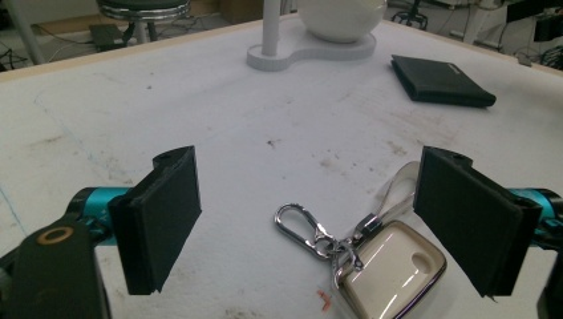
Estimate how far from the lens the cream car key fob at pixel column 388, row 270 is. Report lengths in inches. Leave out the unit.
6.3

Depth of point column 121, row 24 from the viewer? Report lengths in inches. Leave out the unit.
80.6

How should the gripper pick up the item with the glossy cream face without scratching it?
It should close gently on the item's edges with soft, even pressure and avoid dragging its glossy face across the table.

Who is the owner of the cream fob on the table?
The photo does not show who owns the cream fob, so I cannot tell.

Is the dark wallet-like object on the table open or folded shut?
The dark wallet-like object is folded shut.

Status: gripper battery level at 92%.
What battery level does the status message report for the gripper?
92%

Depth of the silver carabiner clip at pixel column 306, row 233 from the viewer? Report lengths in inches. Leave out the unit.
7.4

